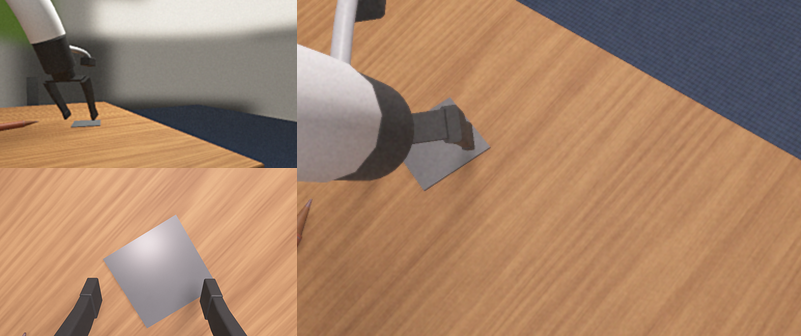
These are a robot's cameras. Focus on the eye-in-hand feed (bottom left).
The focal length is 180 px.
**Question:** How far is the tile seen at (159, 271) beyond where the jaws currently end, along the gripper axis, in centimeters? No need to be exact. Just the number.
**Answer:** 2

